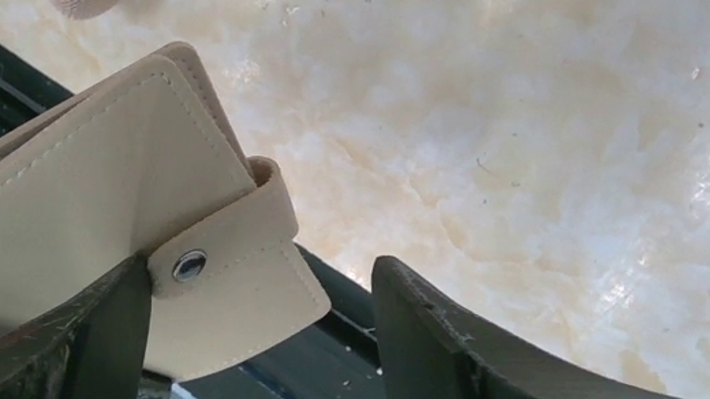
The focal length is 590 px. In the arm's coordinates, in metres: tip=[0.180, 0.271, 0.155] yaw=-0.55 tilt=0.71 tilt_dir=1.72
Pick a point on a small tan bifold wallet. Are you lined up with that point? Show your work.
Small tan bifold wallet: at (119, 179)
Where the gripper would land if lowered vertically: (267, 262)
Gap right in the image ≈ -0.019 m
Gap up in the image ≈ 0.028 m
Image right, in the arm's axes = (cos(yaw), sin(yaw)) = (cos(-0.55), sin(-0.55)) = (0.853, -0.523)
Image up, in the arm's axes = (-sin(yaw), cos(yaw)) = (0.523, 0.853)
Move = gap right * image right + gap up * image up = -0.019 * (0.853, -0.523) + 0.028 * (0.523, 0.853) = (-0.002, 0.034) m
Target = tip + move = (0.180, 0.271) + (-0.002, 0.034) = (0.178, 0.305) m
Distance to move = sqrt((-0.002)^2 + 0.034^2) = 0.034 m
Lined up (within 0.02 m)? 0.034 >= 0.02, so no
